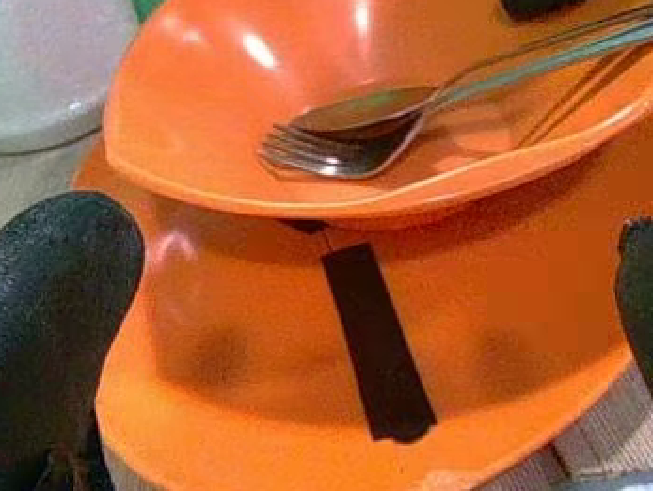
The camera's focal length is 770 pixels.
**Distance of the fork at (354, 145) from the lens? Answer in inches. Tell me briefly.**
It's about 11.7 in away.

**What's the range from the camera to the surface at (209, 260)? Answer in inches. Tell me briefly.**
Close to 11.0 in.

**What's farther from the viewpoint: the surface at (305, 350) or the surface at (507, 409)? Tell me briefly.**
Probably the surface at (305, 350).

